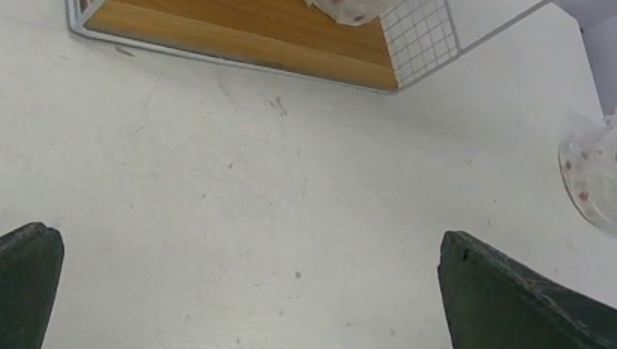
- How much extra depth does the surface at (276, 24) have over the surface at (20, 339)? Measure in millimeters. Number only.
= 371
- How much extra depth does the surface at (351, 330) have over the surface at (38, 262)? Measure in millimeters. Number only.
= 324
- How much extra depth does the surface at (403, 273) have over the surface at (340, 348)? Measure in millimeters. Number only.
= 71
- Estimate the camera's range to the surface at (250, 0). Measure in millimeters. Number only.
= 485
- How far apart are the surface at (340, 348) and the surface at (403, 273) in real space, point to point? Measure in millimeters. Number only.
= 97
